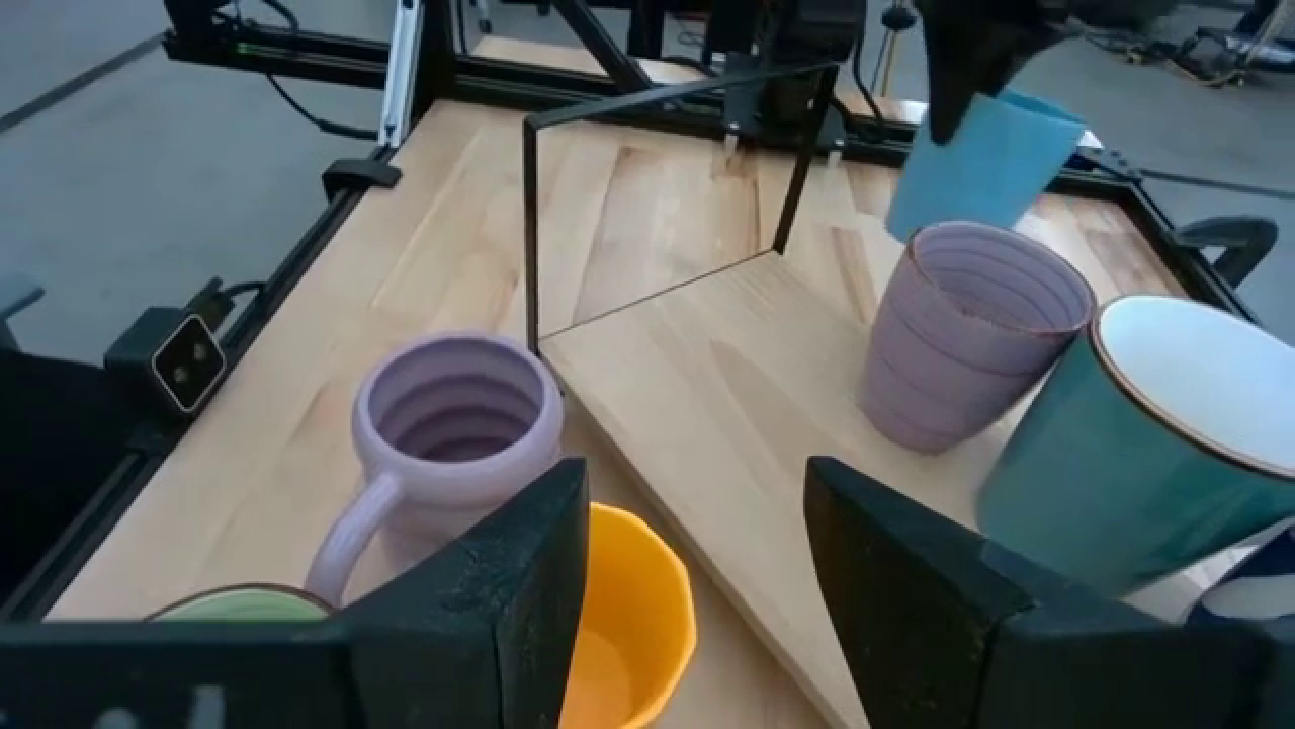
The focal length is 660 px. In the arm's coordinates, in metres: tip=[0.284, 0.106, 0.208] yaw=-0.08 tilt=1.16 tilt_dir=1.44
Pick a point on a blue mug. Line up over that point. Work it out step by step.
Blue mug: at (980, 165)
Going straight down, the gripper lands: below the image
Error right in the image ≈ 0.195 m
Error up in the image ≈ 0.291 m
Image right, in the arm's axes = (cos(yaw), sin(yaw)) = (cos(-0.08), sin(-0.08)) = (0.997, -0.080)
Image up, in the arm's axes = (-sin(yaw), cos(yaw)) = (0.080, 0.997)
Move = error right × image right + error up × image up = 0.195 × (0.997, -0.080) + 0.291 × (0.080, 0.997) = (0.218, 0.275) m
New position = tip + move = (0.284, 0.106) + (0.218, 0.275) = (0.502, 0.381) m
Distance to move = √(0.218² + 0.275²) = 0.351 m
Lined up already (within 0.02 m)? 0.351 ≥ 0.02, so no
